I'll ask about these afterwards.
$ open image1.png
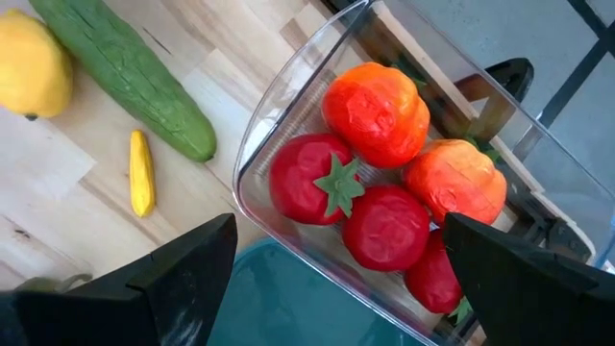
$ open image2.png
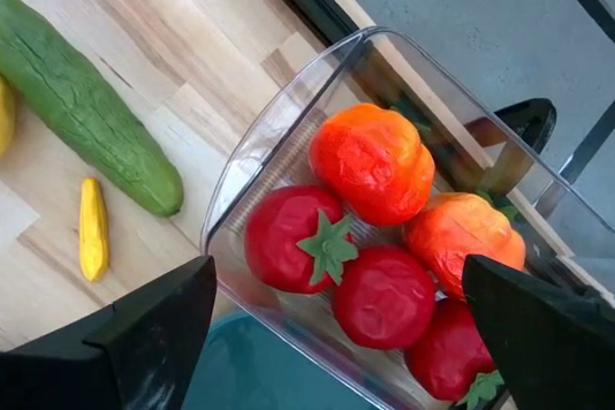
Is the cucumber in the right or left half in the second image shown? left
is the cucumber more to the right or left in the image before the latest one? left
